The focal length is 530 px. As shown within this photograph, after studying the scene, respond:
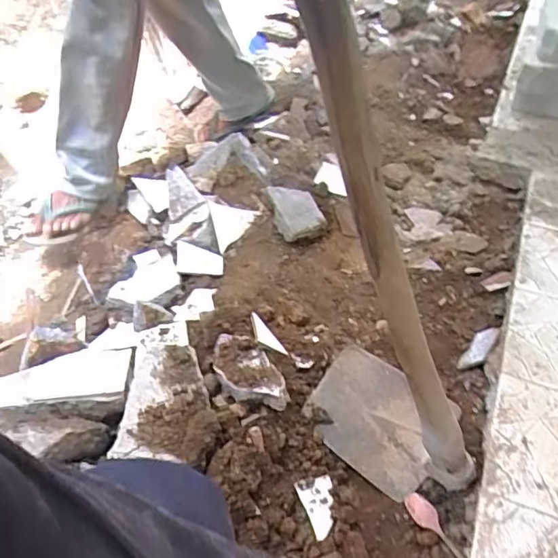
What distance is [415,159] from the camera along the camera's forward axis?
4.462 feet

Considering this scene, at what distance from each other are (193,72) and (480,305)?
120.2cm

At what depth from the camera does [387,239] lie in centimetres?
47.2

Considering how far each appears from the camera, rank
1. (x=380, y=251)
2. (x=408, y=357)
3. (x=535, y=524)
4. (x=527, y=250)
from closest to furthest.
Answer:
(x=380, y=251), (x=408, y=357), (x=535, y=524), (x=527, y=250)

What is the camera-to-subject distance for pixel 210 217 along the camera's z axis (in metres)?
1.13

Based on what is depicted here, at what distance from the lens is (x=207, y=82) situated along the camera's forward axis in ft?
4.77

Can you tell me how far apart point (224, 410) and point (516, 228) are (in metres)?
0.77

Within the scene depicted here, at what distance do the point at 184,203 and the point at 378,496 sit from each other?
71.0 centimetres

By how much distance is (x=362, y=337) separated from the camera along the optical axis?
0.98 meters

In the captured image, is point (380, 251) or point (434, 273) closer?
point (380, 251)

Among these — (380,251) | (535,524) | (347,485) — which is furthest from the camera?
(347,485)

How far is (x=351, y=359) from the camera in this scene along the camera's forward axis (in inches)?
34.60

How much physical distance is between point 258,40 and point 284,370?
1.51m

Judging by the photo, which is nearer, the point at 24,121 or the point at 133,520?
the point at 133,520

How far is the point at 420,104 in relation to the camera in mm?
1597

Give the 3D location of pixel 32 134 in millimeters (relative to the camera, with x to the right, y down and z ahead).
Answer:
(-591, -345, 1274)

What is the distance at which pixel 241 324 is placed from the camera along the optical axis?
88.5 centimetres

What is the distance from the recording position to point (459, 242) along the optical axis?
1.16m

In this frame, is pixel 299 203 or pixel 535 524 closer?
pixel 535 524

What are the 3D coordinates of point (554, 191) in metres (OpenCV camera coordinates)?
(0.578, -0.183, 1.116)

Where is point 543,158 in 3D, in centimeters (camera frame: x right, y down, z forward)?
(59.9, -27.3, 120.6)

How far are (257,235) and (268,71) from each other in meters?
1.00

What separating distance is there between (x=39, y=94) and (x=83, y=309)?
54.1 centimetres
